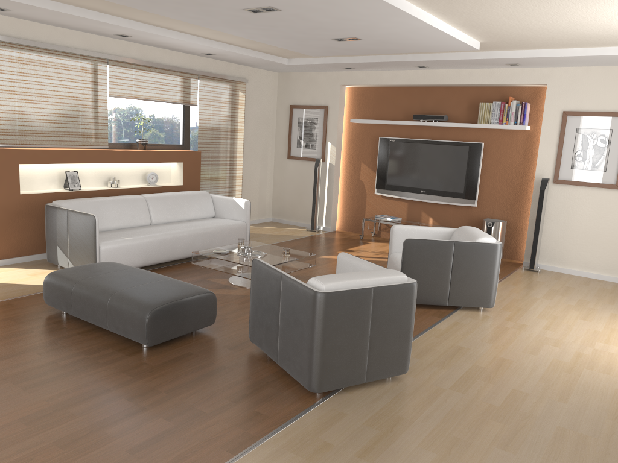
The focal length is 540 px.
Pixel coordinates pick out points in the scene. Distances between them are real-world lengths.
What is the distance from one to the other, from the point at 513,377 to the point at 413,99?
5185mm

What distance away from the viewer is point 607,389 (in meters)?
3.51

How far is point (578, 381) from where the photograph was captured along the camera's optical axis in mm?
3587

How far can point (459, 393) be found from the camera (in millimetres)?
3321

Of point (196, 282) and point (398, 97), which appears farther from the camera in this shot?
point (398, 97)

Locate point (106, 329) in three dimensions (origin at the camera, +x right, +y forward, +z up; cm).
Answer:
(-146, 385, -71)

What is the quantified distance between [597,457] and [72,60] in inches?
238

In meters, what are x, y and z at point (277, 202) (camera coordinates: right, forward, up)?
(-0.55, 9.23, 0.50)

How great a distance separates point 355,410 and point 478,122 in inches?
206

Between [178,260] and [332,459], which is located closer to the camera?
[332,459]

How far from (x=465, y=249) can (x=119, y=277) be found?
2.96 m

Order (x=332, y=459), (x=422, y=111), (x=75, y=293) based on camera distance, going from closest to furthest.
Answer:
(x=332, y=459), (x=75, y=293), (x=422, y=111)

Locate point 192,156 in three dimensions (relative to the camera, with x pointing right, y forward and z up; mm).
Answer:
(-1636, 7498, 1053)

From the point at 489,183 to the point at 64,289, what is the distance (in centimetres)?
558

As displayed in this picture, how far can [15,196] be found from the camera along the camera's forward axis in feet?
18.3

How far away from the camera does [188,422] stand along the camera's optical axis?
2.81 metres

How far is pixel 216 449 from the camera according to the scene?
2.59m

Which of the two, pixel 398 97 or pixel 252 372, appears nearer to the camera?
pixel 252 372

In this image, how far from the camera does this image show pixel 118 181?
6.71 m

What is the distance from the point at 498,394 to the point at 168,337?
2211 millimetres

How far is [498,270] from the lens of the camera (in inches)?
192

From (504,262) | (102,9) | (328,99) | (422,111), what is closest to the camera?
(102,9)

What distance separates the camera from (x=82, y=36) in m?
6.02
